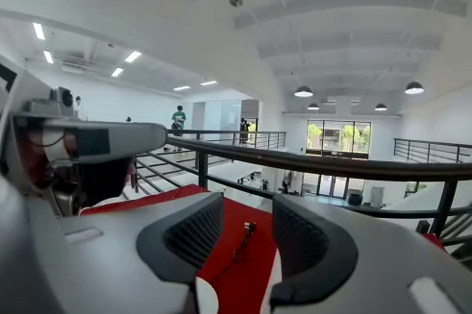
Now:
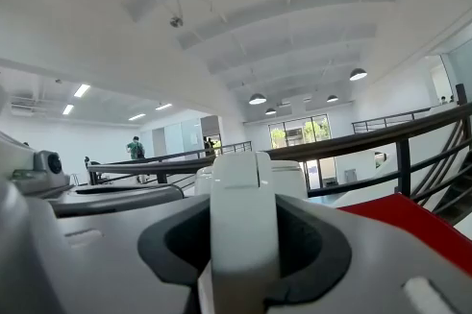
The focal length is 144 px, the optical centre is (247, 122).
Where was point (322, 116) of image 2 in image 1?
[365, 123]
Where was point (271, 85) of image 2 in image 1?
[320, 80]
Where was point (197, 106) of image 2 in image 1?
[241, 87]
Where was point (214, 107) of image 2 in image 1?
[258, 91]
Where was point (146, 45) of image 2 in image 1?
[201, 21]
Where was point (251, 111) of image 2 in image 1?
[293, 103]
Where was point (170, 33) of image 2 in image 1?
[226, 11]
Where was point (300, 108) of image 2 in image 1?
[345, 109]
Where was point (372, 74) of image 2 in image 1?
[428, 92]
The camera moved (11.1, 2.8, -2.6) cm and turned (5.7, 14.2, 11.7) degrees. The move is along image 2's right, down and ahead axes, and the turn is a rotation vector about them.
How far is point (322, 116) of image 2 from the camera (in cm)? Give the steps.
Same point in image 1: (365, 123)
Lens distortion: too large to triangulate
Depth ≈ 596.9 cm
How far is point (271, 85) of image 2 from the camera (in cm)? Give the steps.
Same point in image 1: (320, 80)
Lens distortion: too large to triangulate
Depth ≈ 586.1 cm
